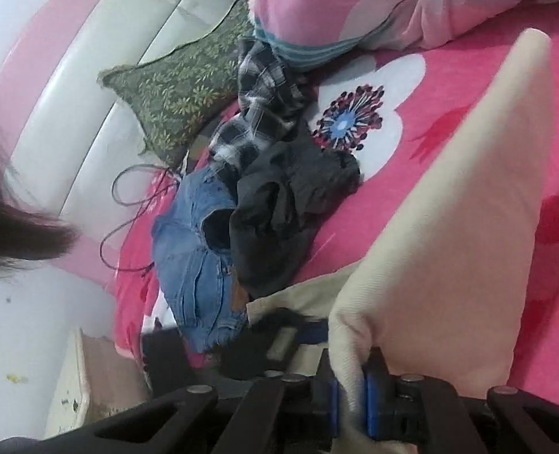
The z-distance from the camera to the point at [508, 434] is 6.5cm.
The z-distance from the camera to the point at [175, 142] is 88.0cm.
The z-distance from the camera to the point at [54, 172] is 109.1cm.
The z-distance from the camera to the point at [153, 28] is 109.3cm.
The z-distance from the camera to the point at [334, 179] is 44.0cm.
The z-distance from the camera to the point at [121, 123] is 110.4cm.
